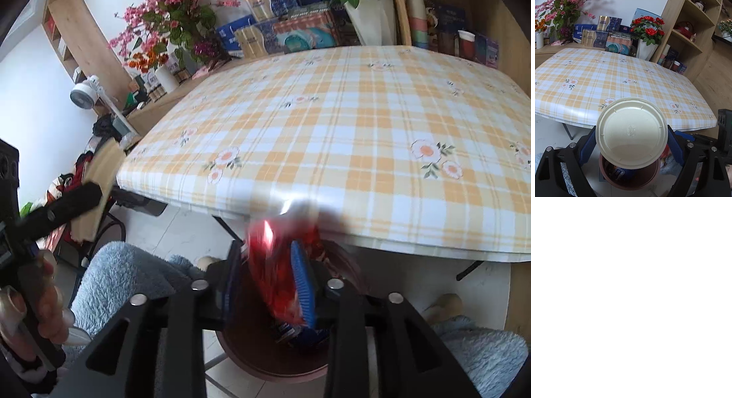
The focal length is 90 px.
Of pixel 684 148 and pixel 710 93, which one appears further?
pixel 710 93

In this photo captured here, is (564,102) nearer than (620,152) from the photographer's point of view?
No

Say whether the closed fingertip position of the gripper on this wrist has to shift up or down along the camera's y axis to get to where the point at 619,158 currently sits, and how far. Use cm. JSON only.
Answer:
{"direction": "down", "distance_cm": 3.6}

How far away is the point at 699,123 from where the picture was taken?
1.240 ft

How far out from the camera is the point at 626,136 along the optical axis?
0.111m

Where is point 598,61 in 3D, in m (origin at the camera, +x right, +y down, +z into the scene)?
(-0.193, -0.211, 0.471)

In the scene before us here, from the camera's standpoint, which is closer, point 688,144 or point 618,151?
point 688,144

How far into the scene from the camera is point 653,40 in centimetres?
57.1

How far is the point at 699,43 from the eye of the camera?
67.0 cm

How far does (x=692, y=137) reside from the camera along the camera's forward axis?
7.48 inches

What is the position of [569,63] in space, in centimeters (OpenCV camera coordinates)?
(-32.5, -18.1, 37.5)

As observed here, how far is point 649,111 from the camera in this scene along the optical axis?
126 millimetres

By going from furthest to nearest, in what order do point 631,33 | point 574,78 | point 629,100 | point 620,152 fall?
point 631,33
point 574,78
point 629,100
point 620,152

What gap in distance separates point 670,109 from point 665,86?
0.563 ft

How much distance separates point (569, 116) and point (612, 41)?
620 millimetres

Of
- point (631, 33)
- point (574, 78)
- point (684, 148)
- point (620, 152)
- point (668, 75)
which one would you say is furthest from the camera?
point (631, 33)

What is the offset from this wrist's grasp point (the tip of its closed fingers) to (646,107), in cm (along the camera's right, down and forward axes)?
(2.2, -2.6, -0.4)

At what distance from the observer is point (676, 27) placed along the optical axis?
0.698 m

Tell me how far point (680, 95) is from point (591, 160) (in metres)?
0.711

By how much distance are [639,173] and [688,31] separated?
4.233 feet

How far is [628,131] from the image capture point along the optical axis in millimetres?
114

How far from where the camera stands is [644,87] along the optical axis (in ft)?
1.362

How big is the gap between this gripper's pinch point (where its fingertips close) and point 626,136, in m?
0.022

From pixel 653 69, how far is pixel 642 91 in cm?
31.5

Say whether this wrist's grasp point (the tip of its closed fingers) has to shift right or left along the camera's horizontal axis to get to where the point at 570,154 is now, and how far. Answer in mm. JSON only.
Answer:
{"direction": "left", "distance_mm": 50}

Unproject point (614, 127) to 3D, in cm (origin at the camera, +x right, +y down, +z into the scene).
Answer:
(-2.4, 3.8, 11.4)

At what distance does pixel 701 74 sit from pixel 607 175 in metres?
1.136
